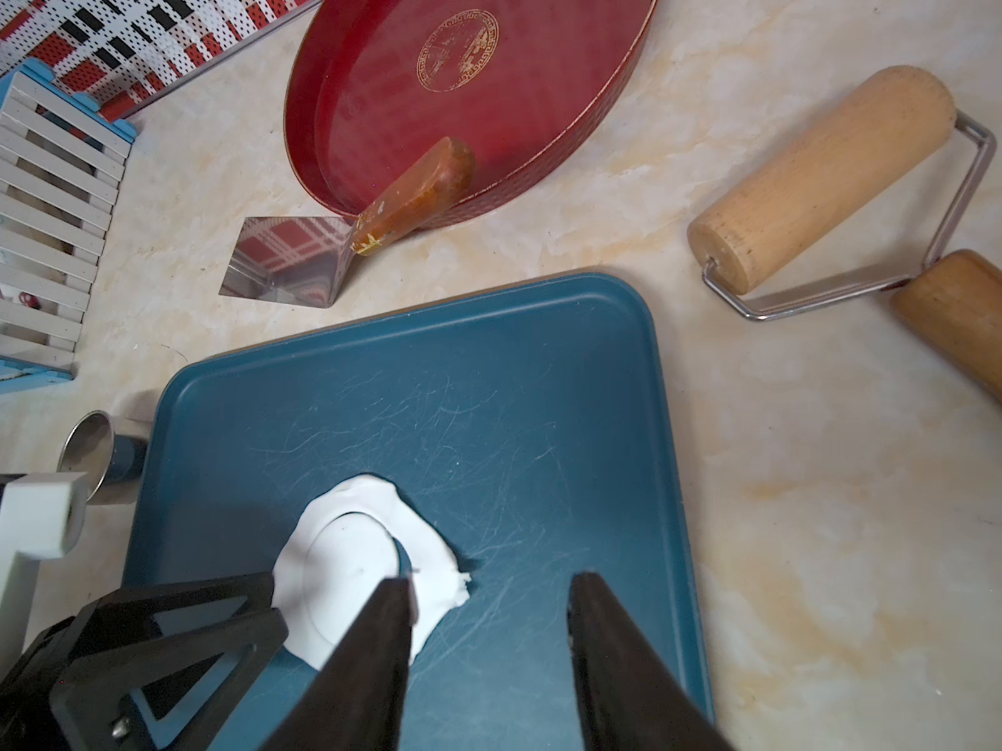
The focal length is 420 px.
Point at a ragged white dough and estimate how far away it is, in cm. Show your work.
Pixel: (336, 559)
Edges: (297, 656), (418, 516)
Size in pixels = √((418 - 297)² + (656 - 516)²) = 185 px
Real size ≈ 10.3 cm
Distance = focal length · real size / size in pixels = 420 · 10.3 / 185 = 23.4 cm
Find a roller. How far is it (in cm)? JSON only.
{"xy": [958, 303], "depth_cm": 14.7}
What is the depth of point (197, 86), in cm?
49.5
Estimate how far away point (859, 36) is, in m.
0.21
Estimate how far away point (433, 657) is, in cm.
20.8
